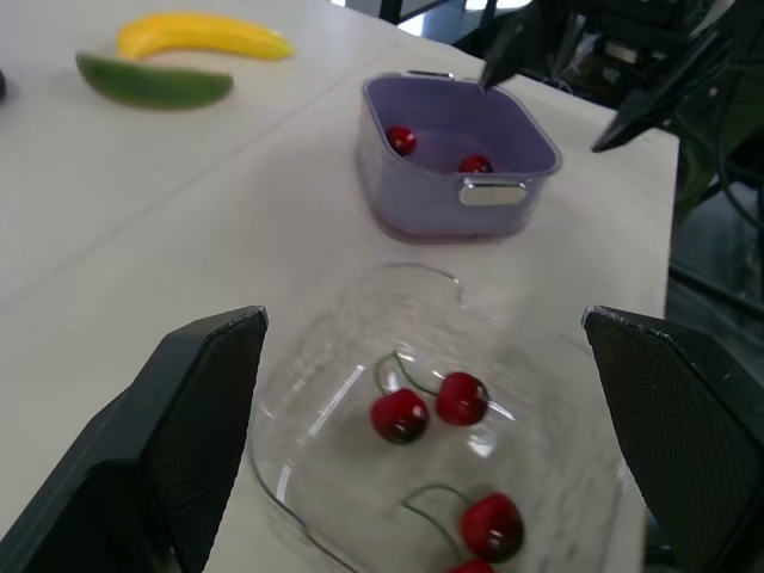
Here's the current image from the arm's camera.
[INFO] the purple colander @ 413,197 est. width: 16.3cm
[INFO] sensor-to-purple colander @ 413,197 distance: 33.8cm
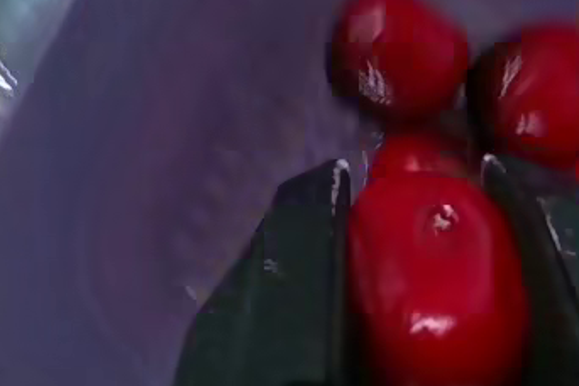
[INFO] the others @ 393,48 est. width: 3.1cm
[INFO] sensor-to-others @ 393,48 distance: 13.9cm
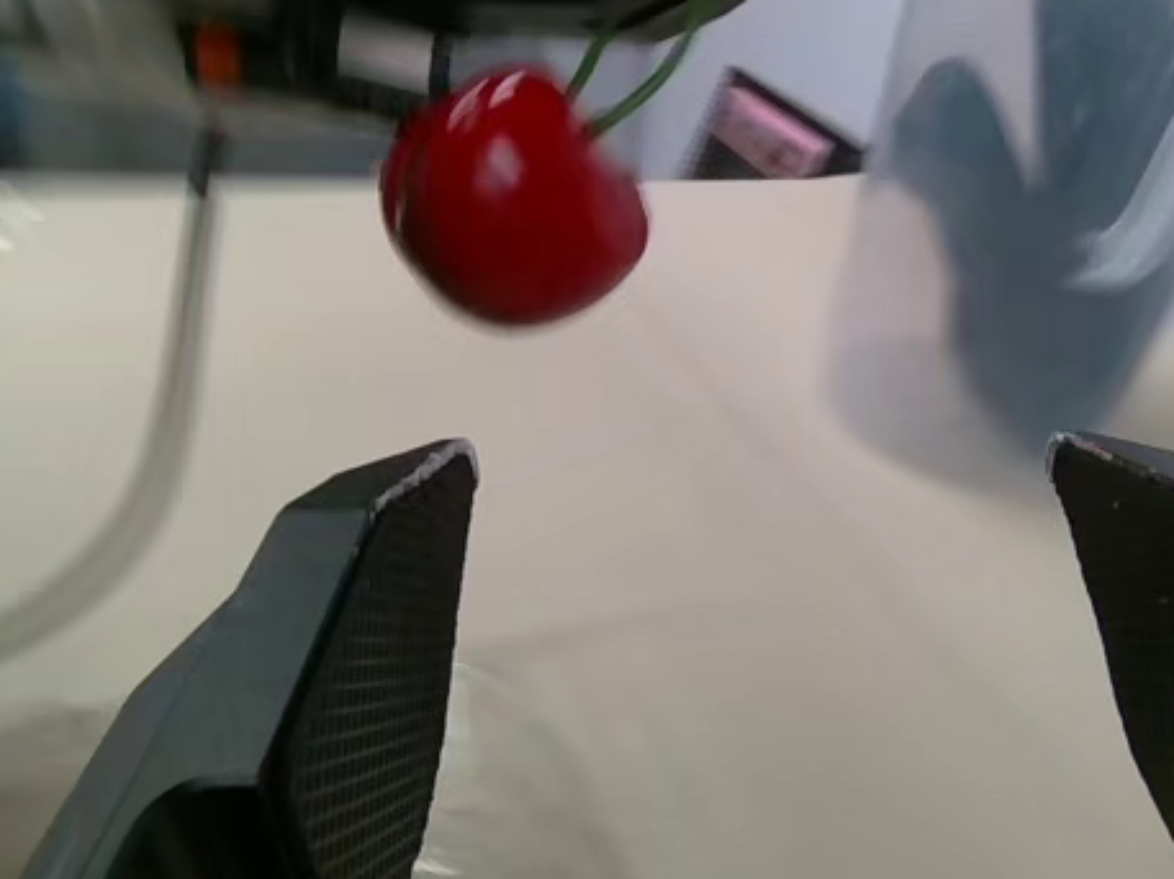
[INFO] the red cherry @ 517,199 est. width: 2.9cm
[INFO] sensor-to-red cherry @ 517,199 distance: 12.8cm
